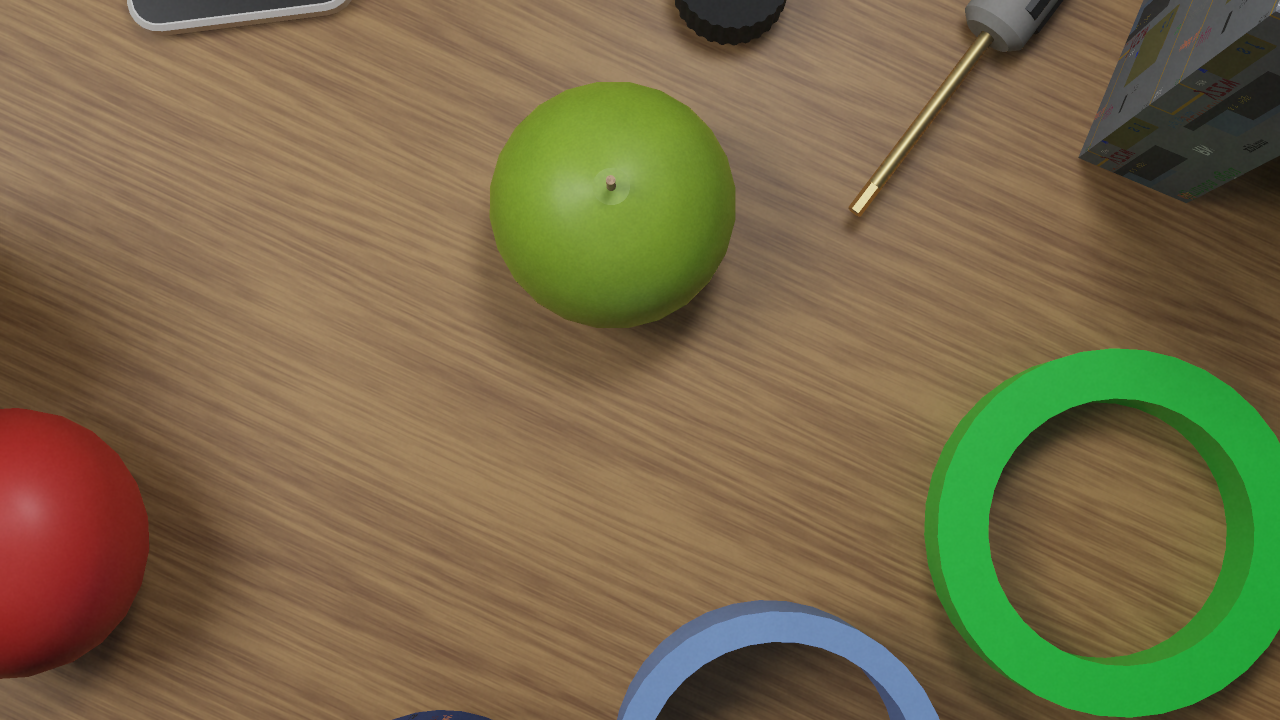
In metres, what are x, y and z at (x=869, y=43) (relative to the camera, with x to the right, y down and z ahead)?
(0.070, -0.096, 0.543)

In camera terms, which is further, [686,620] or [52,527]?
[686,620]

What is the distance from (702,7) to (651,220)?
0.271 ft

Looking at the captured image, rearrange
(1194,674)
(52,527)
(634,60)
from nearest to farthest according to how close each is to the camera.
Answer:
(52,527) < (1194,674) < (634,60)

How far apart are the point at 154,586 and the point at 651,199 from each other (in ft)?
0.63

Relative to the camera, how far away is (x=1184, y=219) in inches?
21.22

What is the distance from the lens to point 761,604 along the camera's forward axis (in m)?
0.51

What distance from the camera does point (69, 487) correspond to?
0.47 meters

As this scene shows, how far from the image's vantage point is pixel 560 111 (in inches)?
19.13

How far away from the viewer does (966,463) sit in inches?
20.06

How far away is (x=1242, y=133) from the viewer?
456 mm

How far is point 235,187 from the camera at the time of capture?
1.769ft

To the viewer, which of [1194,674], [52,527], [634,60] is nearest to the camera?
[52,527]

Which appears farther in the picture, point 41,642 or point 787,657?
point 787,657

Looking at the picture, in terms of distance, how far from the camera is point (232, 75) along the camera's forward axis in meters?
0.54

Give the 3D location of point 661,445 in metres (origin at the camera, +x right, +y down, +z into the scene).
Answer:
(0.006, 0.026, 0.534)

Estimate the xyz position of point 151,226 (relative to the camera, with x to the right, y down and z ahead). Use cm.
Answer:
(-14.8, -4.0, 53.8)

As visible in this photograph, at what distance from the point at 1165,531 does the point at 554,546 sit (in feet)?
0.60

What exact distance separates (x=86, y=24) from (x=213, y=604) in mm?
180

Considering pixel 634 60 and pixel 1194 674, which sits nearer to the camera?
pixel 1194 674

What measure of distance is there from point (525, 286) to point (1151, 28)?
0.19 m

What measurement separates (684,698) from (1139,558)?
0.14 meters

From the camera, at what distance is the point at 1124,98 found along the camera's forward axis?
504 mm
